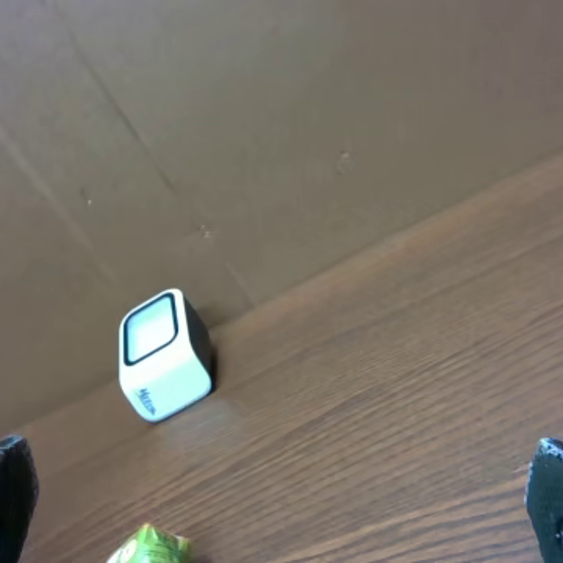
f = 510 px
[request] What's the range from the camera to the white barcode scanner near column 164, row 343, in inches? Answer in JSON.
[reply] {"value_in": 21.3}
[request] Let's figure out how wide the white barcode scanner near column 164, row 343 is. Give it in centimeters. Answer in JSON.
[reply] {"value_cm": 10.7}
